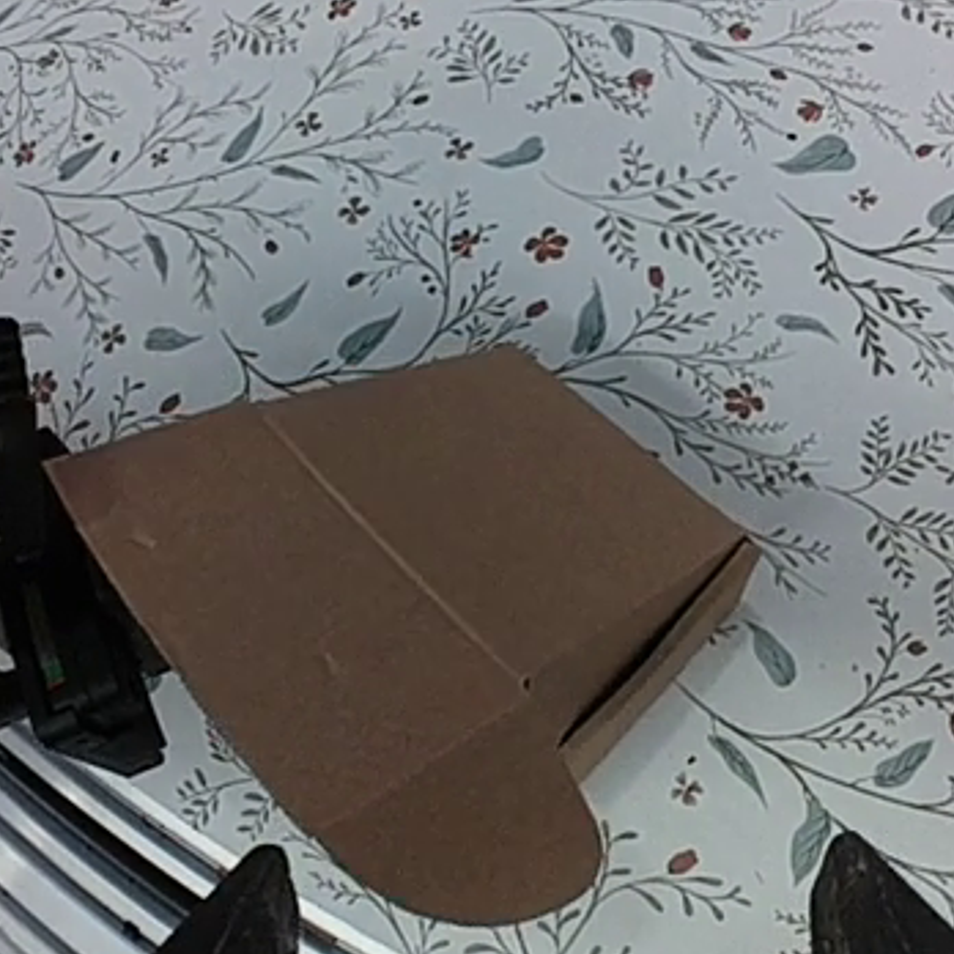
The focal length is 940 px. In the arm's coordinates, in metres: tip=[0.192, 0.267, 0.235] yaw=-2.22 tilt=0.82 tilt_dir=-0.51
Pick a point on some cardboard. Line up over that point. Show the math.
Cardboard: pixel (423, 579)
Spot straight below the gripper: (654, 797)
Error right in the picture ≈ -0.041 m
Error up in the picture ≈ 0.054 m
Picture right, in the arm's axes = (cos(yaw), sin(yaw)) = (cos(-2.22), sin(-2.22)) = (-0.605, -0.797)
Picture up, in the arm's axes = (-sin(yaw), cos(yaw)) = (0.797, -0.605)
Move = error right × picture right + error up × picture up = -0.041 × (-0.605, -0.797) + 0.054 × (0.797, -0.605) = (0.068, 0.000) m
New position = tip + move = (0.192, 0.267) + (0.068, 0.000) = (0.260, 0.267) m
Length of the move = √(0.068² + 0.000²) = 0.068 m
Lined up before moving (within 0.02 m)? 0.068 ≥ 0.02, so no
